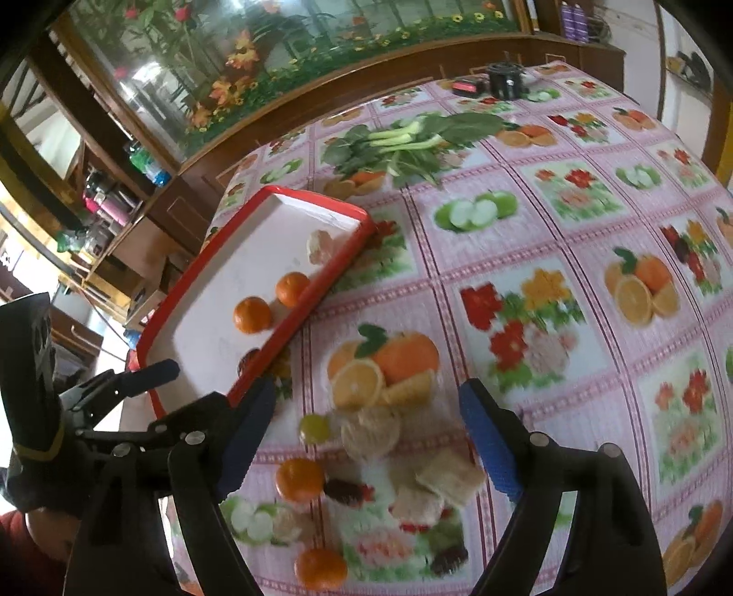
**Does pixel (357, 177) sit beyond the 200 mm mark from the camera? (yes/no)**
yes

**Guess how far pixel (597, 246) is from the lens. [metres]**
0.179 m

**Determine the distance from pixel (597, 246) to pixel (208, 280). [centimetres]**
43.8 cm

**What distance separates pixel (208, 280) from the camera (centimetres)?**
33.3 cm

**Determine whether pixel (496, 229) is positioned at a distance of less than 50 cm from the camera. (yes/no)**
yes

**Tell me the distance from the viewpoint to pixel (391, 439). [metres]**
0.157 m

